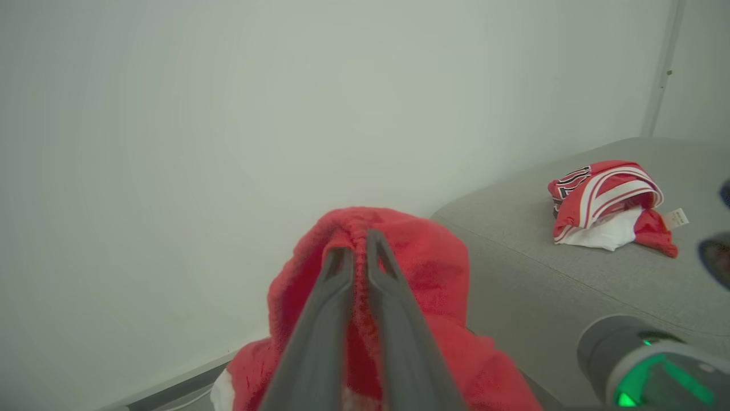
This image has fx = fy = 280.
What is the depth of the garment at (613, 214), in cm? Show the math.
Physical size ≈ 14.2 cm
Edges: (610, 250), (618, 160)
Size in the image = √((618 - 610)² + (250 - 160)²) = 90 px
Depth = focal length · physical size / size in the image = 280 · 14.2 / 90 = 44.2 cm
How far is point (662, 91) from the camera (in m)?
1.221
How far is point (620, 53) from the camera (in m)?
1.037
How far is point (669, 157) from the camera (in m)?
0.756
